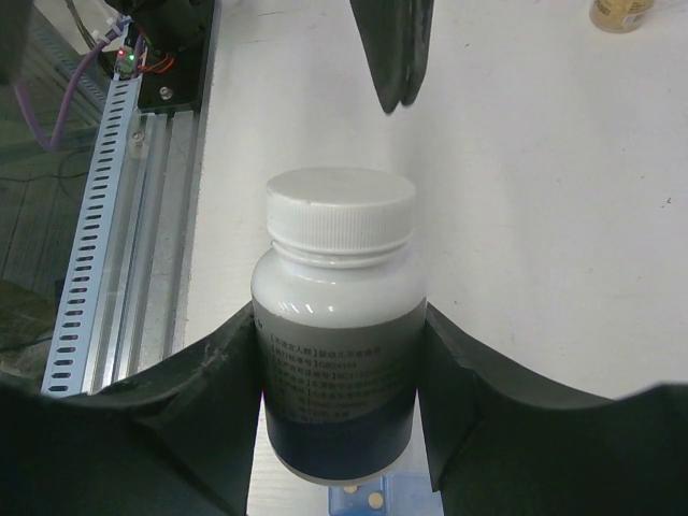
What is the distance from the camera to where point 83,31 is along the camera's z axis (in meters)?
0.671

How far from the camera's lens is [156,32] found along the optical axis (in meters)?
0.438

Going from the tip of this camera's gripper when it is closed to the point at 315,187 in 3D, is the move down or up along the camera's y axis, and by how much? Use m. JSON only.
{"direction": "up", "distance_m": 0.036}

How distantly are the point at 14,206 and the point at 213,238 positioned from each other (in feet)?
2.622

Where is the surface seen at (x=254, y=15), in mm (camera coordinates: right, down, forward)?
(-105, -282, 477)

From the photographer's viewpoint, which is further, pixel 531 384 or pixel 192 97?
pixel 192 97

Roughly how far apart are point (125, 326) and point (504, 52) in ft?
1.457

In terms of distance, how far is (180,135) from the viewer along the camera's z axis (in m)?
0.435

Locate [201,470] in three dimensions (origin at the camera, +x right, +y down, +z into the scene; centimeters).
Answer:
(-2.7, 3.9, 7.7)

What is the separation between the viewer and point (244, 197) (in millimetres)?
393

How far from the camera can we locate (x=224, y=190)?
0.398 meters

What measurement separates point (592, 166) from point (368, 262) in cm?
34.2

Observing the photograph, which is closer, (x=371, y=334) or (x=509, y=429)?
(x=509, y=429)

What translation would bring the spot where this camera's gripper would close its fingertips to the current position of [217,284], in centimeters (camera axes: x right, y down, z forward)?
(-11.1, 0.3, 21.6)

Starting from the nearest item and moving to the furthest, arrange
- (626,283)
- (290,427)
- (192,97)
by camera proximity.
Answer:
(290,427) < (626,283) < (192,97)

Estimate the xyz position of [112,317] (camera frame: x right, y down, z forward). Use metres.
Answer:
(-0.209, 0.051, 0.372)

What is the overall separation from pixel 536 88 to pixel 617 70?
0.076 meters

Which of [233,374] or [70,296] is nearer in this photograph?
[233,374]

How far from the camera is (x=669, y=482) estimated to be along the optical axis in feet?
0.122

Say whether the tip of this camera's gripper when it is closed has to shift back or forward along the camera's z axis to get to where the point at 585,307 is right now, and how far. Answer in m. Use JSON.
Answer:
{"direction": "forward", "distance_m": 0.170}

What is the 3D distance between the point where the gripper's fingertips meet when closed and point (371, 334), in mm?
47

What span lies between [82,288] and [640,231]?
0.489m

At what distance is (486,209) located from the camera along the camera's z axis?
0.357 metres

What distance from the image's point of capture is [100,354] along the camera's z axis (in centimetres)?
36.1

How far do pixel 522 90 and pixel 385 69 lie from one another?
0.340 meters

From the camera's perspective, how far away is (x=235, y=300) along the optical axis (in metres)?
0.358

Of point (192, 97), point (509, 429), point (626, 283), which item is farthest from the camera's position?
point (192, 97)
